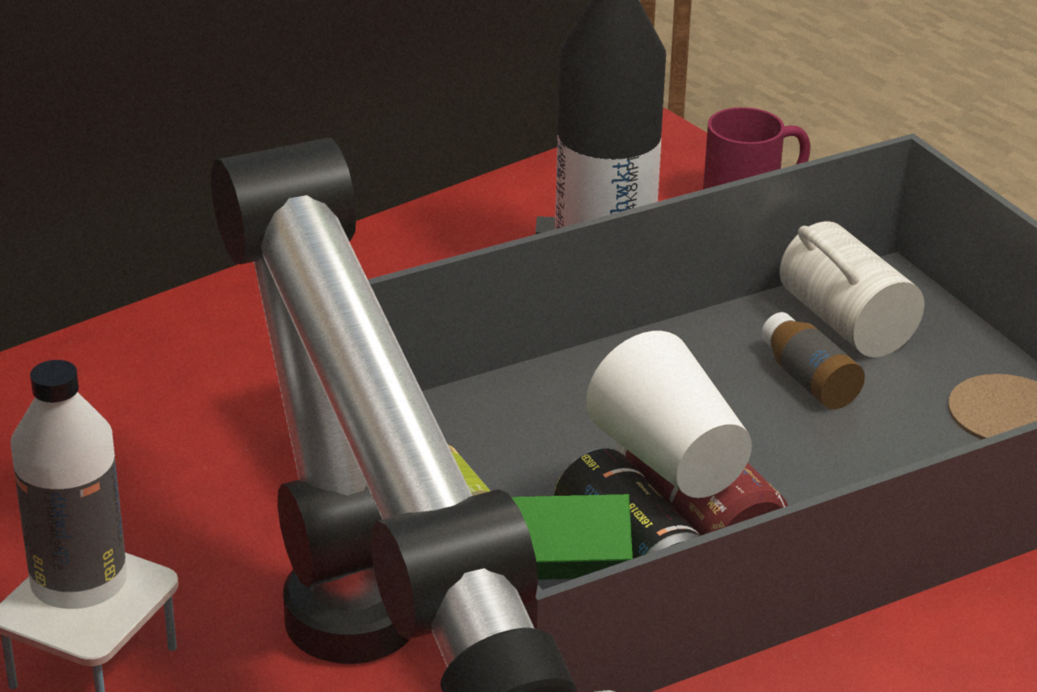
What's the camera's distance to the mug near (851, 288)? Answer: 6.1 feet
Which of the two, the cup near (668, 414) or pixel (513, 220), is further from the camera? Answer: Pixel (513, 220)
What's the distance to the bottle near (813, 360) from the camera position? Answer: 6.0 feet
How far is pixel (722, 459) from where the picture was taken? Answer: 5.2 feet
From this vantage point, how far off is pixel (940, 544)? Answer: 5.3 feet
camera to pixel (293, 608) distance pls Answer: 5.1 feet
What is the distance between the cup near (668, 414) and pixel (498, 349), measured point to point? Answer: 1.0 feet
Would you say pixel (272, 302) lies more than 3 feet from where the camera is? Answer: Yes
